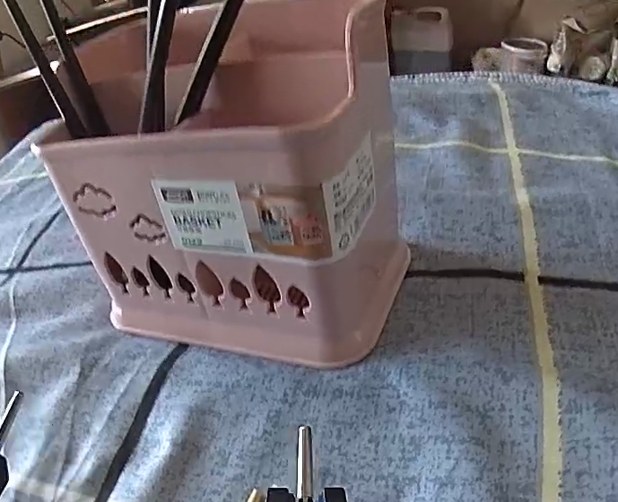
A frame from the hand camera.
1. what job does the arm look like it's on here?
handling sticks in a holder
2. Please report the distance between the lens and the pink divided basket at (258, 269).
About 8.7 in
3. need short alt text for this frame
Pink utensil holder on a checked cloth
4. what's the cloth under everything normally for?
covering a table or bed
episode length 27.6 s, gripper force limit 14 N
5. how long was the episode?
The episode was 27.6 s long.
